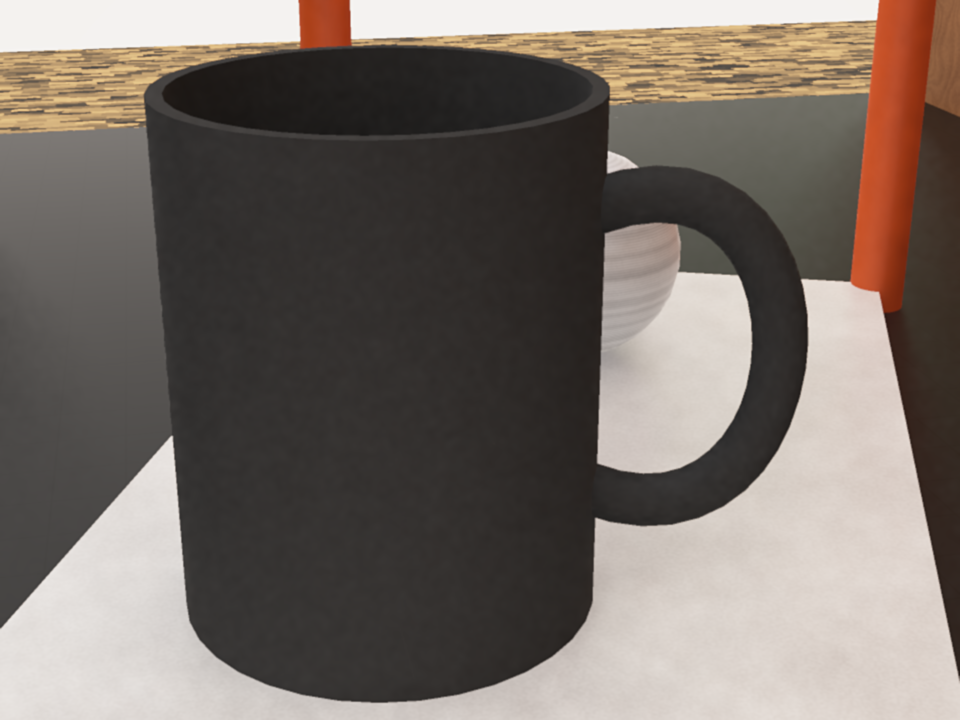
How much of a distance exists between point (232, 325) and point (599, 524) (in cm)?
11.1

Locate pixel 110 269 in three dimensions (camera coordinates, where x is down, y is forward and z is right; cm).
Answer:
(-3.0, 50.1, -12.4)

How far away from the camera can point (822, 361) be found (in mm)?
407

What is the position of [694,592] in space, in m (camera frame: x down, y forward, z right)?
(0.046, 0.294, 0.042)

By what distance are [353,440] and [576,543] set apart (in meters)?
0.053

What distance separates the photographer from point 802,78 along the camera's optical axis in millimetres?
4397

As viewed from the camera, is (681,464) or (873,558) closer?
(873,558)

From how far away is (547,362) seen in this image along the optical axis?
249 millimetres

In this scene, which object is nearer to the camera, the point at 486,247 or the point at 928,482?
the point at 486,247

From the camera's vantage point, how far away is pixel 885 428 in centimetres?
36.6

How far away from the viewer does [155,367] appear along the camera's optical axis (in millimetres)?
420

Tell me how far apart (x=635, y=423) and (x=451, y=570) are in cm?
12.6

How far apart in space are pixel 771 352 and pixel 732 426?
1.7cm

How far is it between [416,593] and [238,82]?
4.08 inches

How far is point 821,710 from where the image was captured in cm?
25.7

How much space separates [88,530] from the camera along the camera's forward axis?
317 mm

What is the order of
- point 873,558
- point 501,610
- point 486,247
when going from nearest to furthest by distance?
1. point 486,247
2. point 501,610
3. point 873,558

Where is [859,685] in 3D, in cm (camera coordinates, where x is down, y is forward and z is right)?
(5.8, 26.4, 6.7)

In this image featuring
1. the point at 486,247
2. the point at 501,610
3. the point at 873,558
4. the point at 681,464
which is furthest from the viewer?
the point at 681,464

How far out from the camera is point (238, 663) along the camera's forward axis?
267 millimetres

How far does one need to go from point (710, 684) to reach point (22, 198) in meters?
0.405

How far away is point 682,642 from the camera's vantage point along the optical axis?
27.7cm
